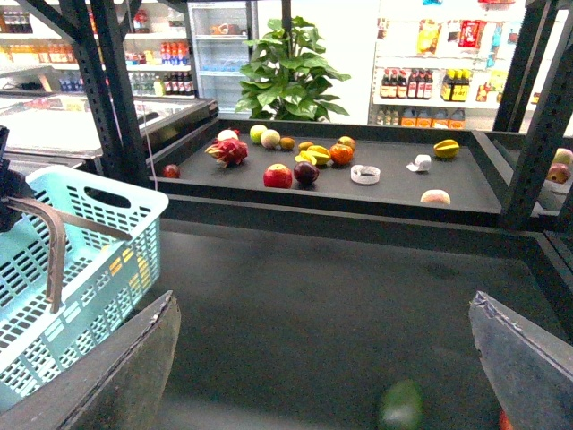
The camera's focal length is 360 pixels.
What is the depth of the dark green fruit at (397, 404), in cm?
48.6
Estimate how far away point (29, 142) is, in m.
1.19
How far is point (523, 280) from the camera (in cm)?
76.4
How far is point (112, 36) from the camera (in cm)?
86.7
